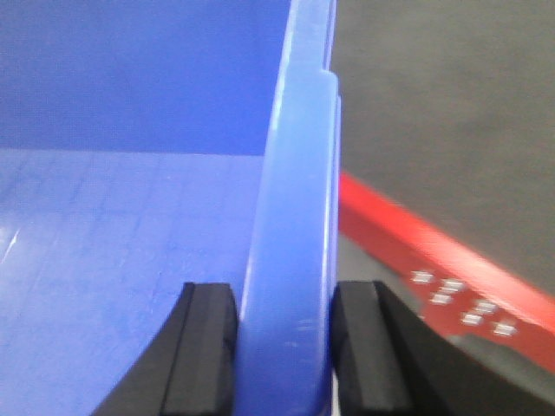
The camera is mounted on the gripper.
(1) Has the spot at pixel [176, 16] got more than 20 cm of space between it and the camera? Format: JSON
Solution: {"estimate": true}
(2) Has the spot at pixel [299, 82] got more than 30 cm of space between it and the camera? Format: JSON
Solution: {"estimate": false}
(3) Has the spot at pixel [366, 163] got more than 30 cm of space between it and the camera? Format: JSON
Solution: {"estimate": true}
